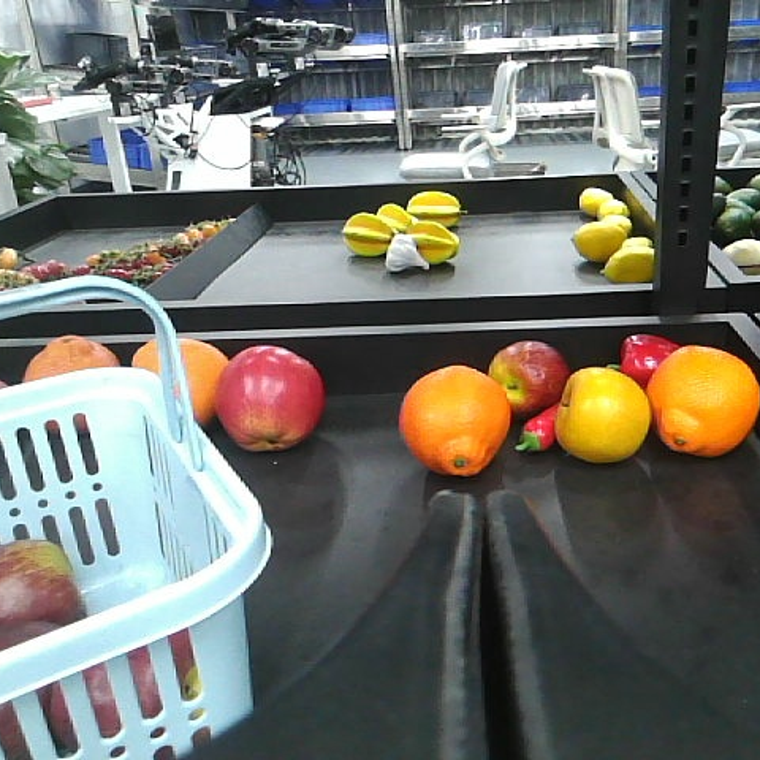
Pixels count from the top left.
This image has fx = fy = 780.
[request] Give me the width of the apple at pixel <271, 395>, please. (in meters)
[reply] 0.095 meters
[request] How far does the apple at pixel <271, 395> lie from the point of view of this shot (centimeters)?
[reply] 69.8 centimeters
